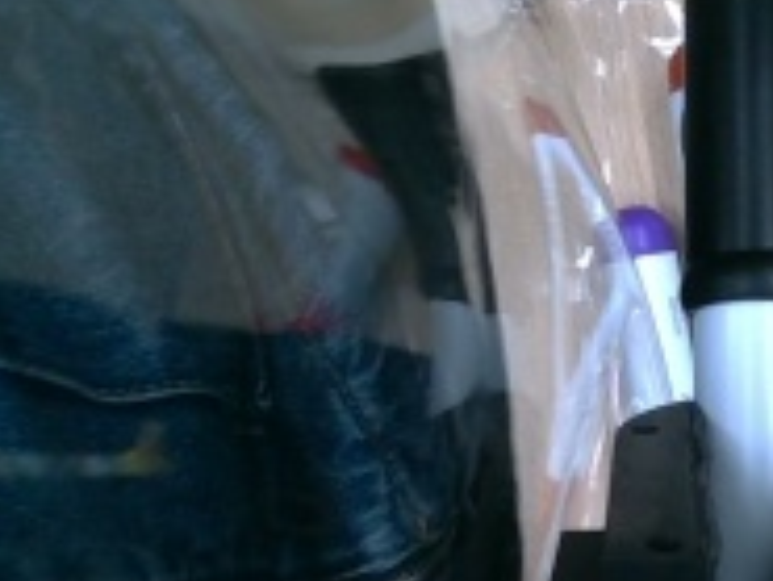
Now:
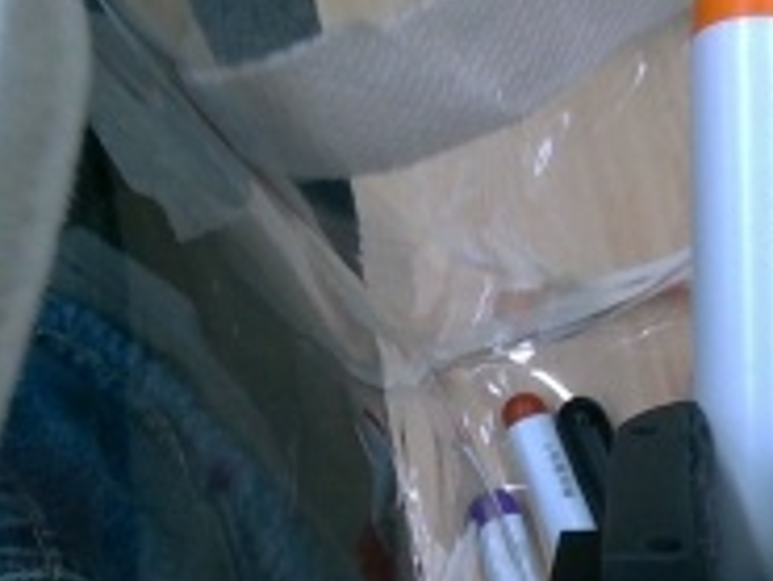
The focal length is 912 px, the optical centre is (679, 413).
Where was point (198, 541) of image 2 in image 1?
[194, 268]
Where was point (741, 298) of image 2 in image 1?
moved
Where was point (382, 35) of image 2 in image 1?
out of view
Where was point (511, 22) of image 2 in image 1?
out of view
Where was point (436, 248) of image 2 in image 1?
out of view
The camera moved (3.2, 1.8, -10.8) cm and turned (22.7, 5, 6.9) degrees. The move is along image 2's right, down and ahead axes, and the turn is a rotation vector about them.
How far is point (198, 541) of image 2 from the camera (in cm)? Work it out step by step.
Same point in image 1: (194, 268)
Lens distortion: small
With the camera's turn undone = (194, 268) rotated by (-22.7, -5, -6.9) degrees = (77, 707)
Shift in y = 707 − 541 = 166 px
Pixels from centre = 707 − 413 = 294 px
Depth = (focal length × move down − pixels from centre × move ahead) / shift = (912 × 1.8 − 294 × (-10.8)) / 166 = (1641.6 − (-3175.2)) / 166 = 4816.8 / 166 = 29.0 cm
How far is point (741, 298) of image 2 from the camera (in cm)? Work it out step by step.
Same point in image 1: it moved, so can't triangulate
Depth ≈ 10.6 cm
